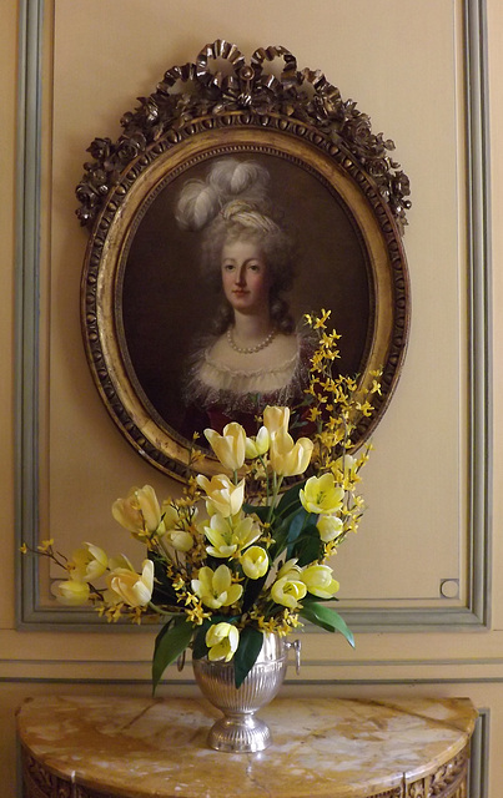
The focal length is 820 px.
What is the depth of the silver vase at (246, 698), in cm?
156.5
